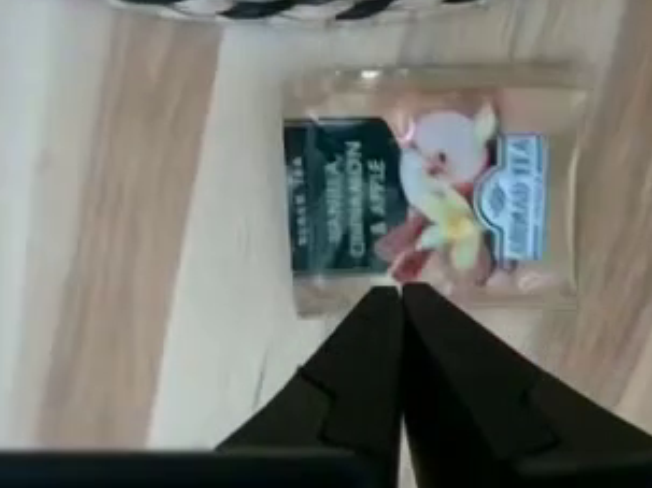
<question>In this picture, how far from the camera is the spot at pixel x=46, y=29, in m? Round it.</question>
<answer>0.17 m</answer>
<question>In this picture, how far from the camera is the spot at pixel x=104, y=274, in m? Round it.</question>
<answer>0.20 m</answer>
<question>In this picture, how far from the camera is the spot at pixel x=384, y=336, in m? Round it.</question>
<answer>0.09 m</answer>
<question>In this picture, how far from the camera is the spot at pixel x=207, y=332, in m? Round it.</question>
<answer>0.20 m</answer>
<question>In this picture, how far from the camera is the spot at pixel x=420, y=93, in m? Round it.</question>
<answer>0.17 m</answer>
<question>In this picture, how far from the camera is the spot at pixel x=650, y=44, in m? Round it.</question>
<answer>0.16 m</answer>
